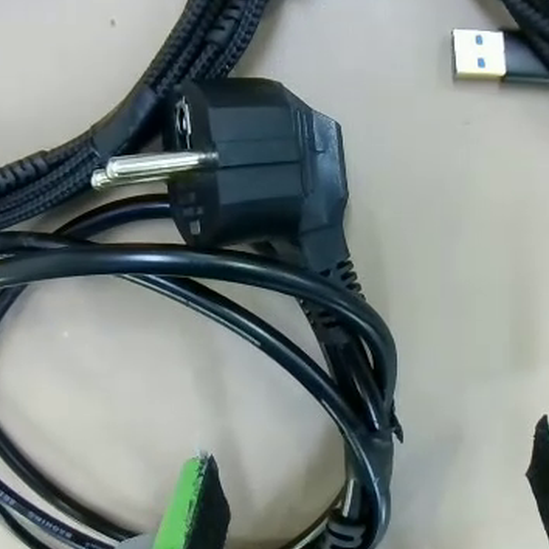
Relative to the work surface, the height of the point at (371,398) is 22 mm.
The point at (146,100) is 16 mm above the work surface.
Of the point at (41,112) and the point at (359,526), the point at (41,112) is lower.
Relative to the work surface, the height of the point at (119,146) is 16 mm.
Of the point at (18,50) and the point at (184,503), the point at (184,503) is higher.
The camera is 144 mm above the work surface.
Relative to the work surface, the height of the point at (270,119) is 30 mm.
